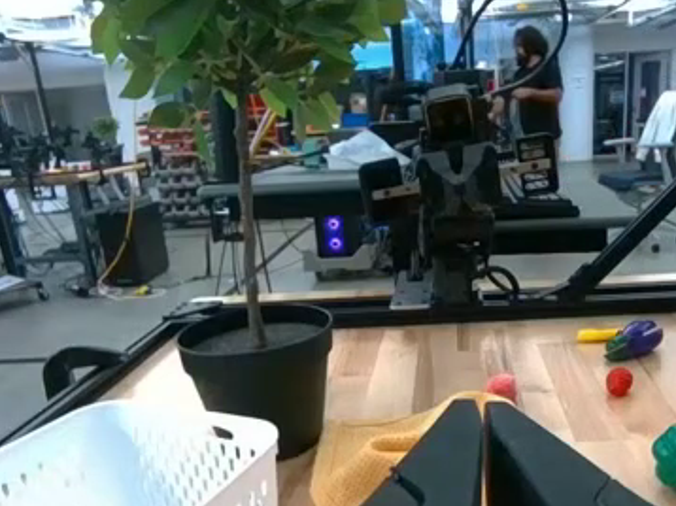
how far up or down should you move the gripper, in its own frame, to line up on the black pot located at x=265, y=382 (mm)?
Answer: 150 down
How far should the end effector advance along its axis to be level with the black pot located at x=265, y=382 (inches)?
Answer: 12.9
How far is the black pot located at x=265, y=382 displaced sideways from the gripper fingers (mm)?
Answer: 133 to the left
